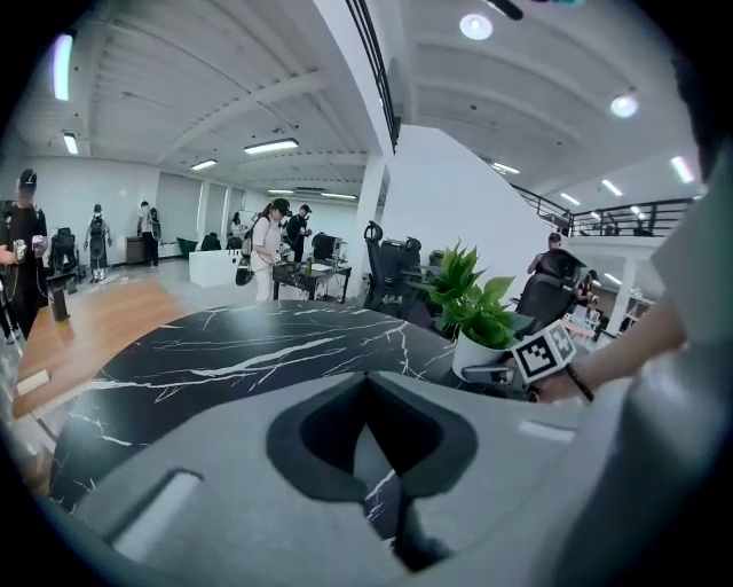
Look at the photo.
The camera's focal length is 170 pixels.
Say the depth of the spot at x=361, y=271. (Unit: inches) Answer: ~111.9 inches
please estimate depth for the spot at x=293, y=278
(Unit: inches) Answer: ~62.6 inches
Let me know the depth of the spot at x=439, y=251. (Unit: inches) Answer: ~108.2 inches
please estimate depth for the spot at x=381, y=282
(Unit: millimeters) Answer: ~1433 millimeters
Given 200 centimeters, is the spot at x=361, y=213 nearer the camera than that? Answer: no
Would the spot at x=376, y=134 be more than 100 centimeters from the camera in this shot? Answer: yes
